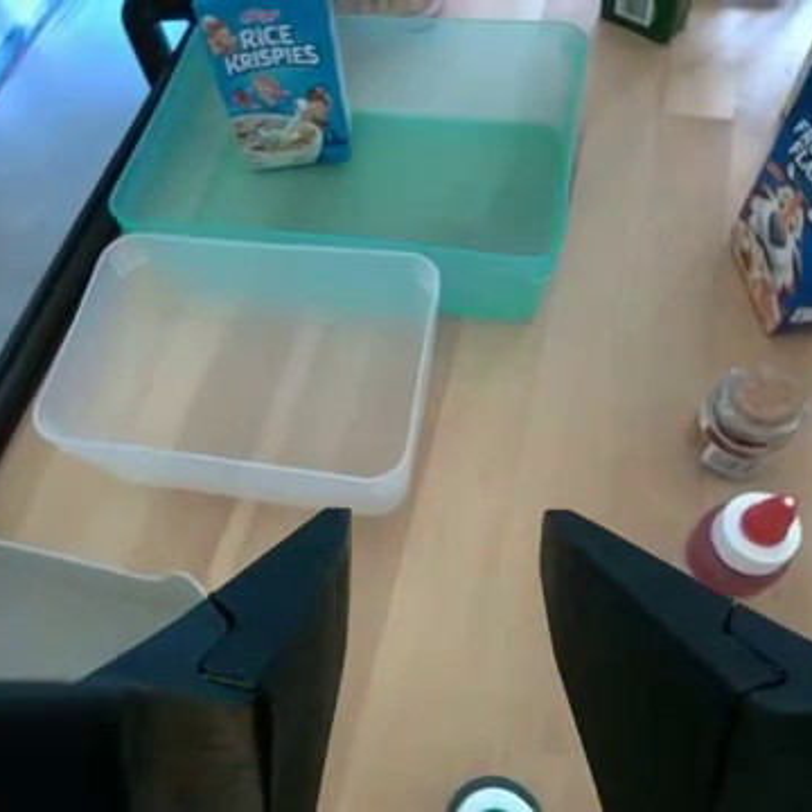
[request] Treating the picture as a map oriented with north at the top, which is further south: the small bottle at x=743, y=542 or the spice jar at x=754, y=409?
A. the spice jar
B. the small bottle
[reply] B
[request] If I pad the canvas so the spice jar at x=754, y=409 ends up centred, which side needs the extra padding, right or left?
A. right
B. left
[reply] A
